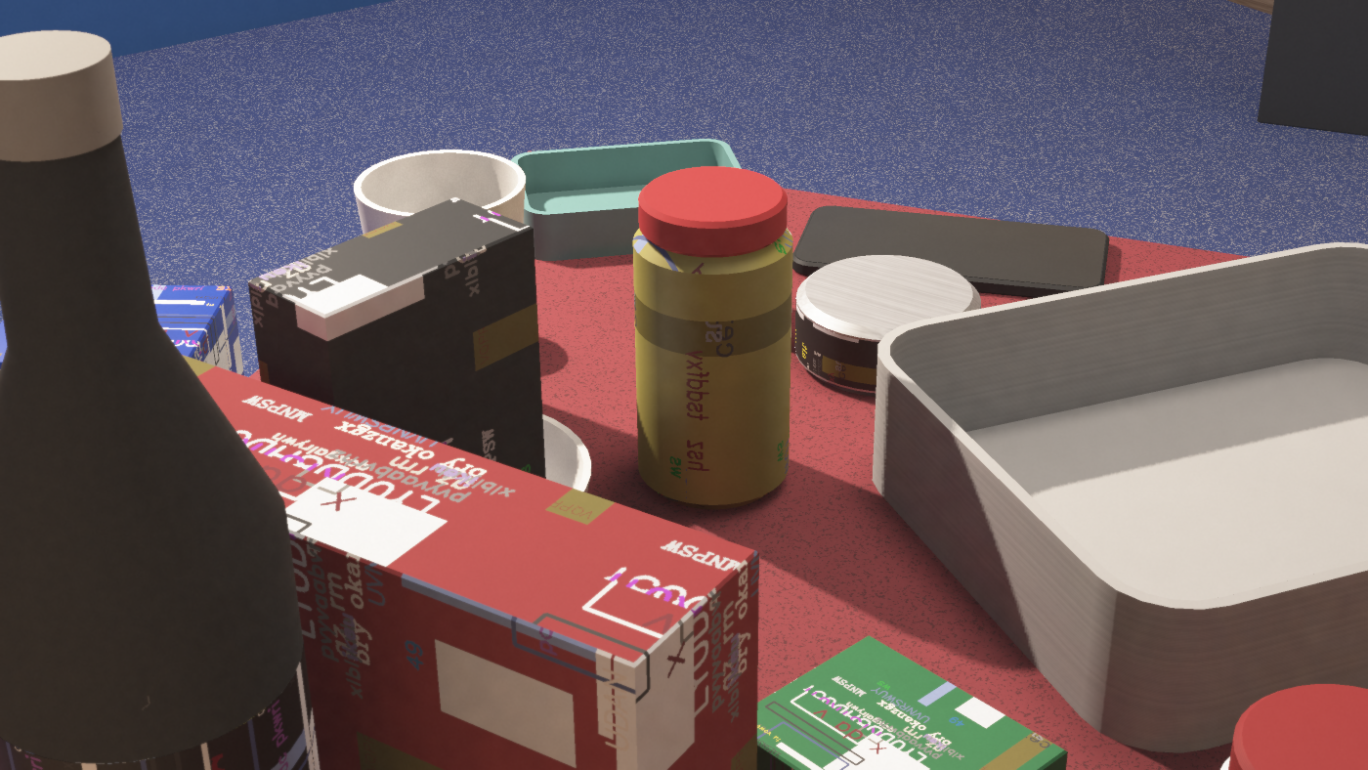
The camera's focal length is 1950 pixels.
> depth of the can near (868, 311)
87.9 centimetres.
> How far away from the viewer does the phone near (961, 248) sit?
100.0 centimetres.
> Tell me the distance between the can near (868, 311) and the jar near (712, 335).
14.5 centimetres.
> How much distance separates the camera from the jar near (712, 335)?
75.4 centimetres.
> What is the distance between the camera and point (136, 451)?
41.5 centimetres.
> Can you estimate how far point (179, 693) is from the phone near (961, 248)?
64.0 centimetres.
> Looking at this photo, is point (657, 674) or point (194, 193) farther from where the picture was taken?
Point (194, 193).
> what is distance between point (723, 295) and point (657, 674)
30.0 centimetres.
